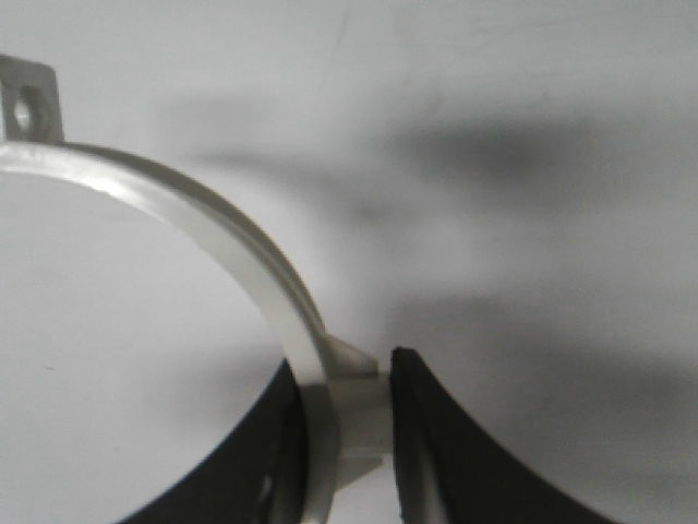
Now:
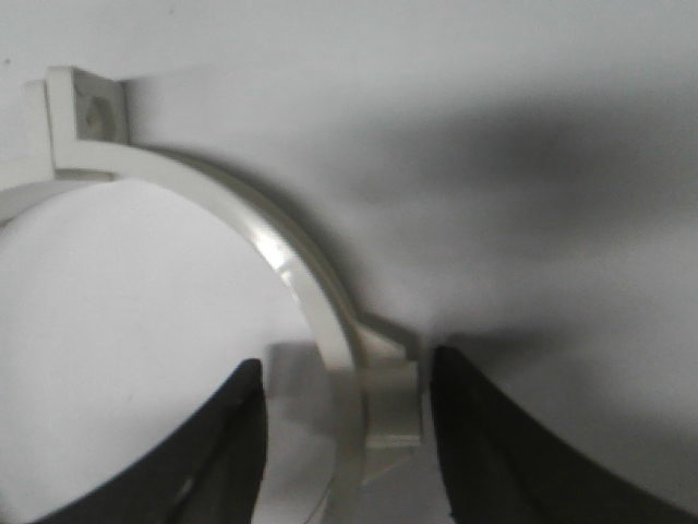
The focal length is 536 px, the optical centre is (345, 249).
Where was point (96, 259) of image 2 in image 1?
out of view
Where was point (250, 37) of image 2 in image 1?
out of view
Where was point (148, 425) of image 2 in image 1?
out of view
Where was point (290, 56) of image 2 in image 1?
out of view
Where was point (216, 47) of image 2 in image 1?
out of view
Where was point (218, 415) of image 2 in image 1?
on the gripper
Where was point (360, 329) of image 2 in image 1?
moved
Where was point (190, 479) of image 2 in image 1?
on the gripper
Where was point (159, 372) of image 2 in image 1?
out of view
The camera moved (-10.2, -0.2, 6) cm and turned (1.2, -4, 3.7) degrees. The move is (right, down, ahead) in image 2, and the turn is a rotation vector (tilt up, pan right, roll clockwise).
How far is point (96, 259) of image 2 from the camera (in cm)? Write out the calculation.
In image 1: out of view, so can't triangulate
Estimated depth ≈ 13.3 cm
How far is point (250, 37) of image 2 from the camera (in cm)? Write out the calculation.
In image 1: out of view, so can't triangulate
Estimated depth ≈ 12.2 cm
